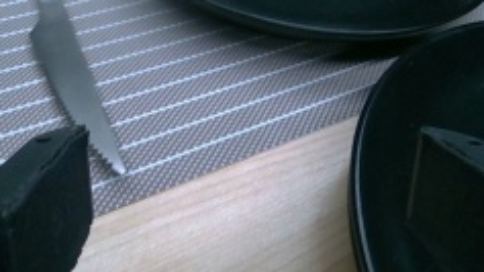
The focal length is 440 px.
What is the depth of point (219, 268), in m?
0.150
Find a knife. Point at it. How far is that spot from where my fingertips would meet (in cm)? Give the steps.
Where the fingertips would meet: at (250, 154), depth ≈ 11.2 cm
Knife: at (60, 56), depth ≈ 20.1 cm
Forward = object depth - fingertip depth = 20.1 - 11.2 = 8.9 cm
Right of the fingertips ≈ -7.8 cm
Down from the fingertips ≈ -3.9 cm
Straight-line distance = √(forward² + right² + down²) = √(8.9² + (-7.8)² + (-3.9)²) = 12.5 cm
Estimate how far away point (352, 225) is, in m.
0.123
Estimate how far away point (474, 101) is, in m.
0.176
